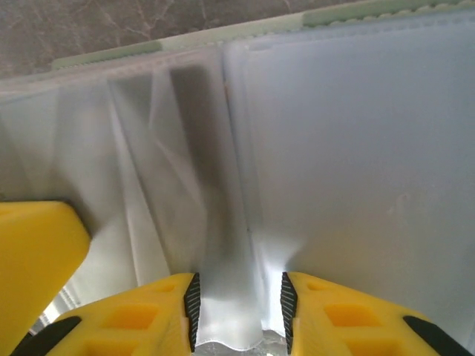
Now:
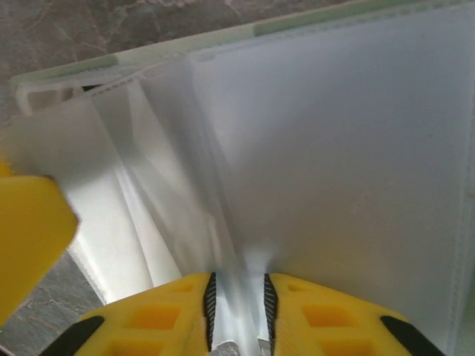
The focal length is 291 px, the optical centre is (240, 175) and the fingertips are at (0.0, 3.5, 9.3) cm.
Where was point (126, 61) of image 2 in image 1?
[170, 48]
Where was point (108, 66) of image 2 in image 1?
[151, 51]
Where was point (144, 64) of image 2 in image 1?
[184, 50]
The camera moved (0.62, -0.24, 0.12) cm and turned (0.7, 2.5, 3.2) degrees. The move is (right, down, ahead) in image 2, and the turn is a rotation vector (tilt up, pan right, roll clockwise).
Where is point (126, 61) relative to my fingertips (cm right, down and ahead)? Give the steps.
Same point in image 1: (170, 48)
Lens distortion: small
Without the rotation = (170, 48) rotated by (-0.7, -2.5, -3.2) degrees = (150, 55)
Parallax in x = 150 - 126 = 24 px
Pixels from centre = 150 - 240 = -90 px
Depth = (focal length * move right - pixels from centre * move ahead) / parallax = (291 * 0.62 - (-90) * 0.12) / 24 = (180.42 - (-10.8)) / 24 = 191.22 / 24 = 8.0 cm
Right of the camera = (x - centre x) * depth / focal length = (126 - 240) * 8.0 / 291 = -3.1 cm
Down from the camera = (y - centre y) * depth / focal length = (61 - 175) * 8.0 / 291 = -3.1 cm
Offset = (right, down, depth) - fingertips = (-3.1, -3.1, 8.0) - (0.0, 3.5, 9.3) = (-3.1, -6.6, -1.3) cm
Would closing now pinch that exact spot? no
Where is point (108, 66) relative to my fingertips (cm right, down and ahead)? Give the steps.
Same point in image 1: (151, 51)
Lens distortion: small
Without the rotation = (151, 51) rotated by (-0.7, -2.5, -3.2) degrees = (131, 59)
Parallax in x = 131 - 108 = 23 px
Pixels from centre = 131 - 240 = -109 px
Depth = (focal length * move right - pixels from centre * move ahead) / parallax = (291 * 0.62 - (-109) * 0.12) / 23 = (180.42 - (-13.08)) / 23 = 193.5 / 23 = 8.4 cm
Right of the camera = (x - centre x) * depth / focal length = (108 - 240) * 8.4 / 291 = -3.8 cm
Down from the camera = (y - centre y) * depth / focal length = (66 - 175) * 8.4 / 291 = -3.1 cm
Offset = (right, down, depth) - fingertips = (-3.8, -3.1, 8.4) - (0.0, 3.5, 9.3) = (-3.8, -6.6, -0.9) cm
Would closing now pinch that exact spot? no
